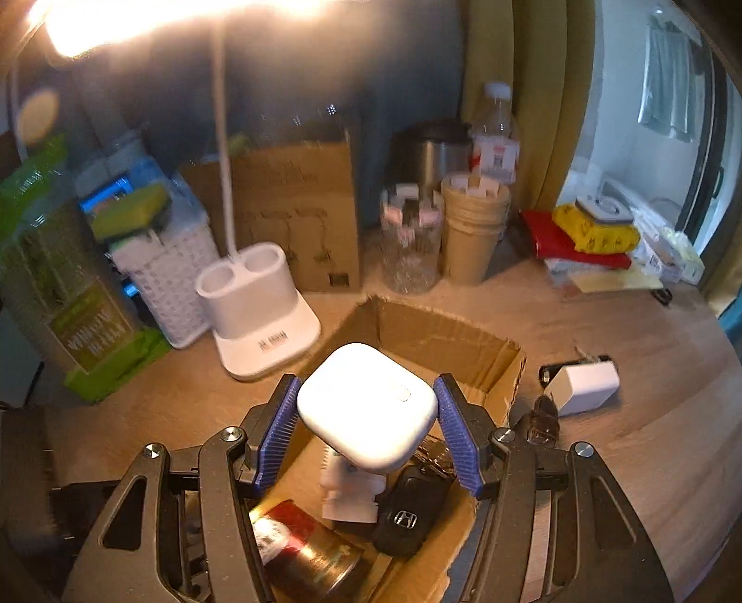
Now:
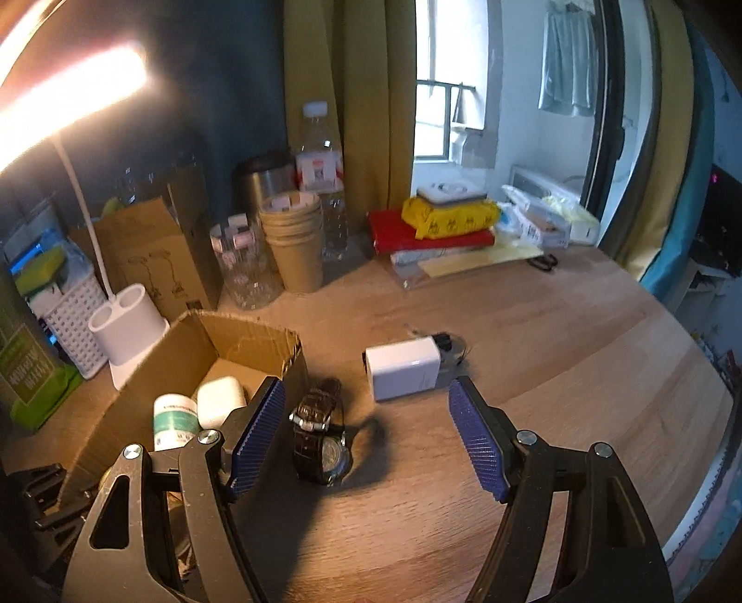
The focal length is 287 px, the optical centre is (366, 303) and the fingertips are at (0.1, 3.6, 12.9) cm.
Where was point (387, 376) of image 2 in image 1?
[581, 396]
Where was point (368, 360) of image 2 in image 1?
[567, 378]
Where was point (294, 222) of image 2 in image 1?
[488, 211]
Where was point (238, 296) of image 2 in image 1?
[399, 278]
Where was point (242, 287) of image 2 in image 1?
[409, 269]
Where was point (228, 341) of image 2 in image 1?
[410, 335]
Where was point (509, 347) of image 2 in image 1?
[641, 378]
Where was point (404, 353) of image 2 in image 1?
[595, 376]
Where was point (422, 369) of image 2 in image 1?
[602, 393]
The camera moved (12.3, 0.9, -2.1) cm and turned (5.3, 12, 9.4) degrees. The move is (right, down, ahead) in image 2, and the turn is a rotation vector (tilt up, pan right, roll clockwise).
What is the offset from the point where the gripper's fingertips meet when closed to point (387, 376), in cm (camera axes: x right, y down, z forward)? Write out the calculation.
Same point in image 1: (581, 396)
Lens distortion: too large to triangulate
Depth by eye ≈ 21.6 cm
Right of the camera ≈ 1.7 cm
Down from the camera ≈ 5.7 cm
From the fingertips = (right, down, depth) − fingertips = (1.7, 5.7, 21.6) − (0.1, 3.6, 12.9) = (1.6, 2.1, 8.7) cm
If I closed now, would that point be between the fingertips? no
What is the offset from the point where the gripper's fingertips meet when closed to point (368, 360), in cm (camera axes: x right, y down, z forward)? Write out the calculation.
Same point in image 1: (567, 378)
Lens distortion: too large to triangulate
Depth by eye ≈ 21.7 cm
Right of the camera = (x − centre x) × depth / focal length = (368 − 366) × 21.7 / 287 = 0.2 cm
Down from the camera = (y − centre y) × depth / focal length = (360 − 303) × 21.7 / 287 = 4.3 cm
From the fingertips = (right, down, depth) − fingertips = (0.2, 4.3, 21.7) − (0.1, 3.6, 12.9) = (0.1, 0.7, 8.8) cm
If I closed now, would that point be between the fingertips? no
